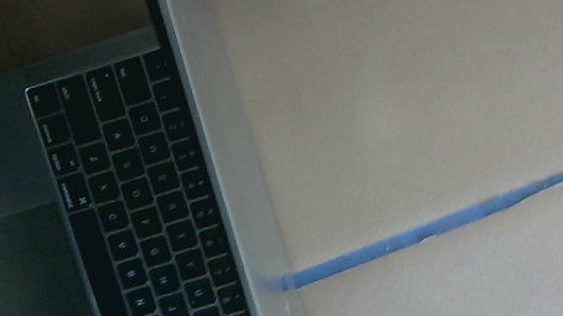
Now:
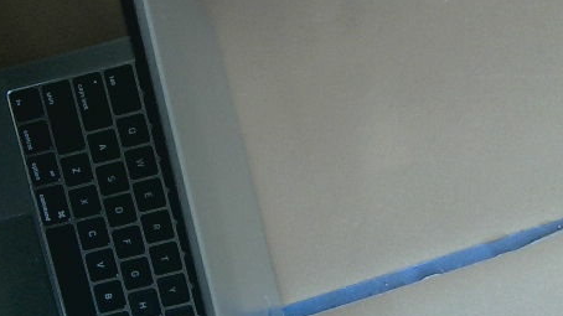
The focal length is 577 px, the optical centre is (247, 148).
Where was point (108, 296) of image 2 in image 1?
[130, 274]
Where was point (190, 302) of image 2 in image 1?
[206, 273]
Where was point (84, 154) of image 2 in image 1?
[101, 143]
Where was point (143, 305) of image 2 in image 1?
[163, 280]
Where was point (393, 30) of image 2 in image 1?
[382, 10]
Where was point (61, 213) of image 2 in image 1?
[82, 199]
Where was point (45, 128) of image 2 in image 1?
[62, 121]
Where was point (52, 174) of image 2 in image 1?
[72, 163]
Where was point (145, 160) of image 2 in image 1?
[158, 146]
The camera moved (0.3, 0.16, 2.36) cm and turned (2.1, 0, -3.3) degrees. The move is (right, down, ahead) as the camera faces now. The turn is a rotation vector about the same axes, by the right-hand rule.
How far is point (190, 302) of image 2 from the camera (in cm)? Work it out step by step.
Same point in image 1: (206, 273)
Lens distortion: small
With the camera's turn undone = (206, 273) rotated by (-2.1, 0, 3.3) degrees = (198, 293)
Parallax in y = 293 - 302 = -9 px, too small to triangulate
Estimated depth ≈ 32.9 cm
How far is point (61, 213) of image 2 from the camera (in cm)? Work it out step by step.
Same point in image 1: (82, 199)
Lens distortion: small
With the camera's turn undone = (82, 199) rotated by (-2.1, 0, 3.3) degrees = (78, 211)
Parallax in x = 78 - 61 = 17 px
Pixels from centre = 78 - 247 = -169 px
Depth = (focal length * move right - pixels from centre * move ahead) / parallax = (577 * 0.3 - (-169) * 2.36) / 17 = (173.1 - (-398.84)) / 17 = 571.94 / 17 = 33.6 cm
